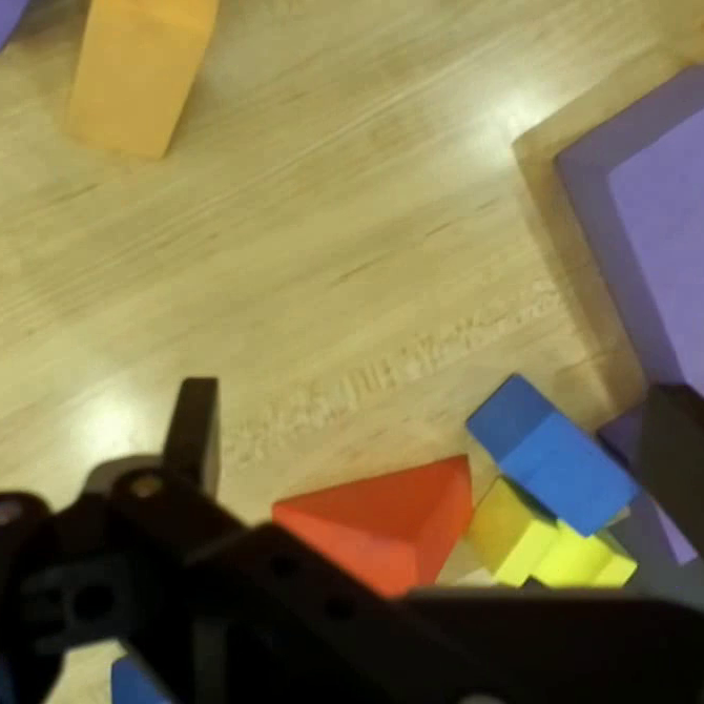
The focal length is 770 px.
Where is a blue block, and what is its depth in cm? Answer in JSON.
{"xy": [547, 455], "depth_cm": 34.8}
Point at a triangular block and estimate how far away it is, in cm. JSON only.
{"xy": [655, 169], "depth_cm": 30.1}
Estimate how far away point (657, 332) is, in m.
0.343
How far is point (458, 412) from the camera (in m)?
0.379
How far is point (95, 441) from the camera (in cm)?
33.9
